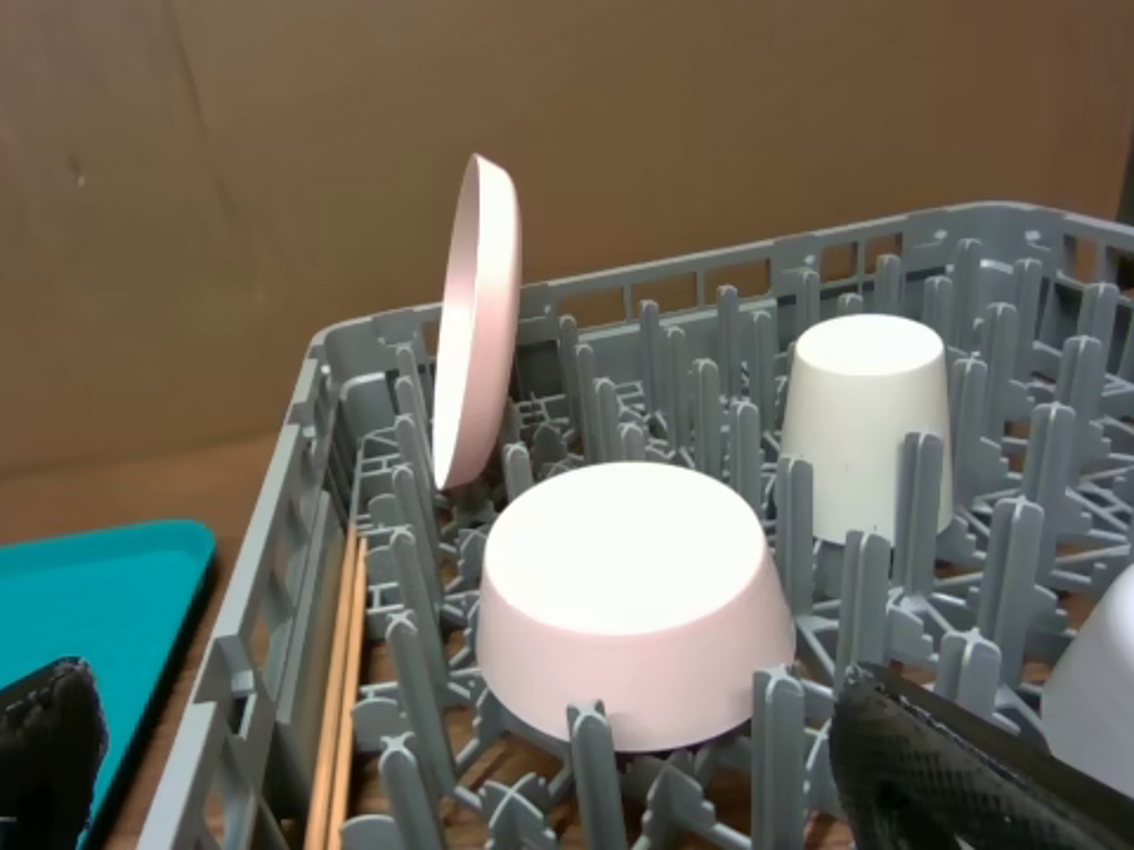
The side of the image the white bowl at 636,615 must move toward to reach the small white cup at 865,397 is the right.
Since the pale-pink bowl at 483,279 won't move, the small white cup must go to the left in the image to meet it.
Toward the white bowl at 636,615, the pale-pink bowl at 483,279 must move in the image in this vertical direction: down.
